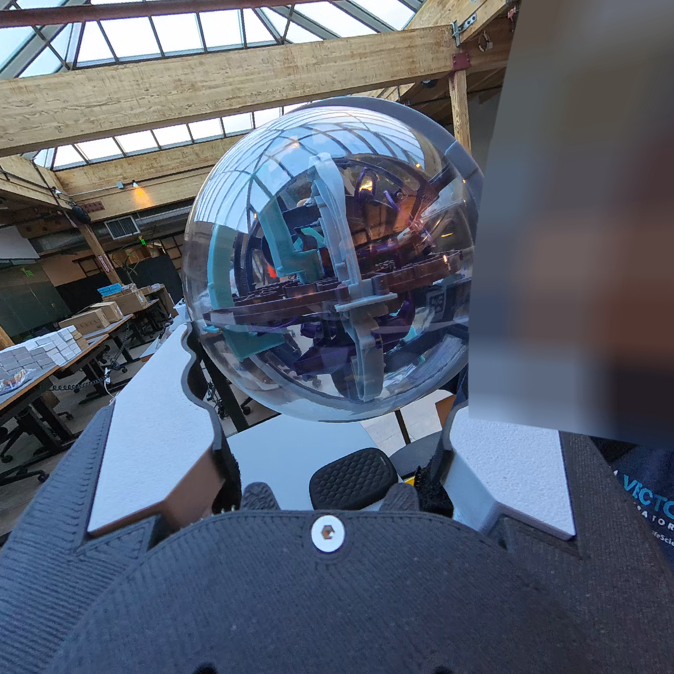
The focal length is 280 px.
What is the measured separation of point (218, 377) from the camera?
6.252 feet

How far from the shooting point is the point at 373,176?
10.8cm

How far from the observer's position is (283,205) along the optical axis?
0.348 ft

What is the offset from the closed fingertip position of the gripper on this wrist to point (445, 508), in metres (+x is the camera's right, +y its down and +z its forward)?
(0.192, 0.318, 0.348)

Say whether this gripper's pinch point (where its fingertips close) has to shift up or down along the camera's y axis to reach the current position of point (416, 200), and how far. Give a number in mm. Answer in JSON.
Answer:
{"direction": "up", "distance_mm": 39}

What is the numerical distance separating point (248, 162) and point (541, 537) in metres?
0.142

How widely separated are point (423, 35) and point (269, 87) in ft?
8.348

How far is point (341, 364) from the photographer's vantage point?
113mm

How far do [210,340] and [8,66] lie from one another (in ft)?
25.582

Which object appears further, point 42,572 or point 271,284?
point 271,284

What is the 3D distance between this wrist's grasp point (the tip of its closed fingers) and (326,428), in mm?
689

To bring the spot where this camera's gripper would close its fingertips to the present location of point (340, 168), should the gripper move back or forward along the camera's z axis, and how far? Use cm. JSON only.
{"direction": "back", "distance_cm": 4.6}

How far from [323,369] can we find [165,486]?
0.213 ft

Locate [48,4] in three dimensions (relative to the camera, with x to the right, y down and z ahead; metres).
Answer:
(-4.219, -4.860, 4.131)

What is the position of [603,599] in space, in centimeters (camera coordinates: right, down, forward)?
(4.3, 4.2, 4.5)

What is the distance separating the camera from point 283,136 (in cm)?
11.1

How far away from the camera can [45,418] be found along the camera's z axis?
2.691 m

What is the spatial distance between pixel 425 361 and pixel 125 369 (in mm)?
5652

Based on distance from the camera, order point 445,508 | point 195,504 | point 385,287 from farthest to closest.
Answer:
point 445,508, point 385,287, point 195,504

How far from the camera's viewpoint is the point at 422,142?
0.113 meters

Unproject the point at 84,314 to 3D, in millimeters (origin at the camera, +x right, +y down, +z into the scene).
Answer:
(-3635, -330, 4064)

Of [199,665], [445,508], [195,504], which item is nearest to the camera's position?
[199,665]

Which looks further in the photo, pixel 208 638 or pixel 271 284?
pixel 271 284

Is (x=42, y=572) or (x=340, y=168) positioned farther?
(x=340, y=168)

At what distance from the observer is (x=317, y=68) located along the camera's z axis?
386.2cm

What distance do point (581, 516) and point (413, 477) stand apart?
2.370ft

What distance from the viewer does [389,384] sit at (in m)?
0.118
